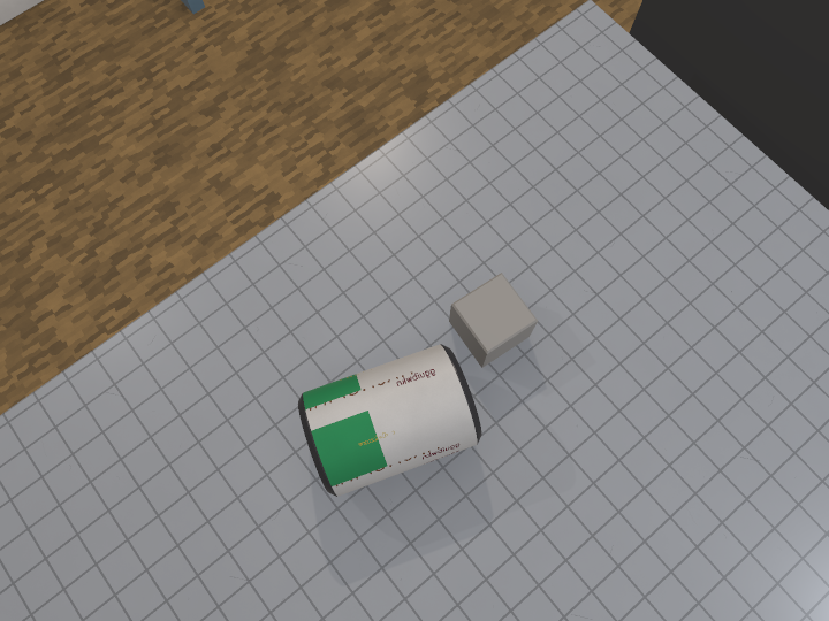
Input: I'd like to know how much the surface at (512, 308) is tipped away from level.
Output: 0 degrees
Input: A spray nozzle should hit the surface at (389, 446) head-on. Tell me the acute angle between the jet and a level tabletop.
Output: 54 degrees
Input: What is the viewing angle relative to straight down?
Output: 18 degrees
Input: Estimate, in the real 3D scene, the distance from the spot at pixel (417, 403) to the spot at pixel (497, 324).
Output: 3.5 inches
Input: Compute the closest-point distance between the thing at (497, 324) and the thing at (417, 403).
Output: 0.8 inches
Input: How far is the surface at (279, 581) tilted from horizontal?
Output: 0 degrees
